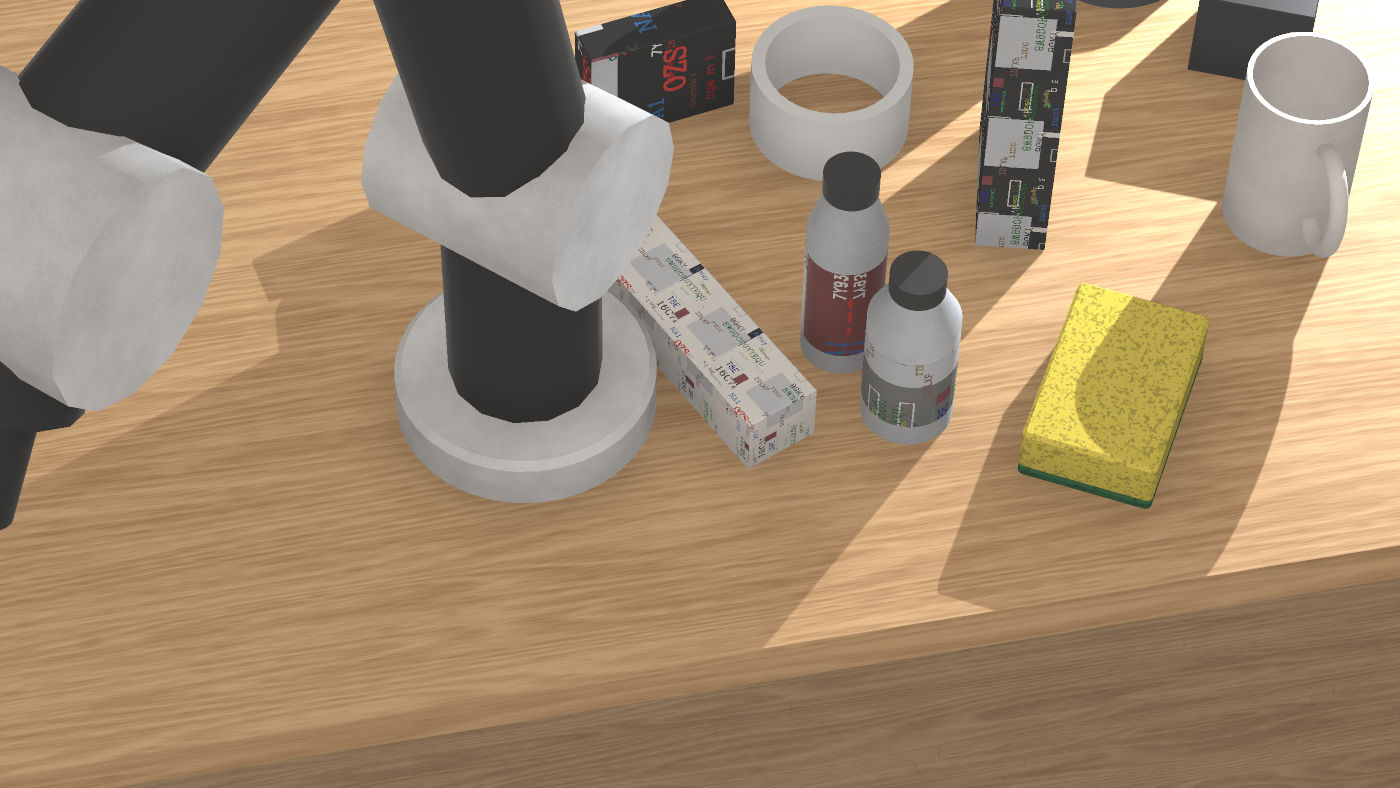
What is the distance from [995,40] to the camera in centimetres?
194.7

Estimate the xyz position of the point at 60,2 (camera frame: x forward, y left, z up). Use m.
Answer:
(2.150, 0.375, 0.230)

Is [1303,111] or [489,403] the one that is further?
[1303,111]

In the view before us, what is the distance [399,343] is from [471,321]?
9.9cm

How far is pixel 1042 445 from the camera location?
6.293ft

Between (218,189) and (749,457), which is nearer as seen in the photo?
(749,457)

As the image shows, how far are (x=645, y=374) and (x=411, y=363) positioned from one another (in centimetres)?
12.4

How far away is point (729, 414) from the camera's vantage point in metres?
1.929

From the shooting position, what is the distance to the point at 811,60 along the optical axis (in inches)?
83.17

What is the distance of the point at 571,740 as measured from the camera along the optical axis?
262.5cm

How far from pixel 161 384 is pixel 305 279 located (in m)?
0.104

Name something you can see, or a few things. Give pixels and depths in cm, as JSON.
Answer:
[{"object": "box", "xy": [716, 351], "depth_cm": 194.3}]

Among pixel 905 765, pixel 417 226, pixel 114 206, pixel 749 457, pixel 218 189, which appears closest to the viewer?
pixel 114 206

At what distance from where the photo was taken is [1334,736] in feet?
8.649

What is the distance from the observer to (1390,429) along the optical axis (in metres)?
1.966

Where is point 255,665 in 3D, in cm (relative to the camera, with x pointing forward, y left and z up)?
(186.1, 22.6, -13.8)

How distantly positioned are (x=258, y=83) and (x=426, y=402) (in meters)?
0.467

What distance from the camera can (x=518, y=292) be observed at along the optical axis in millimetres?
1833
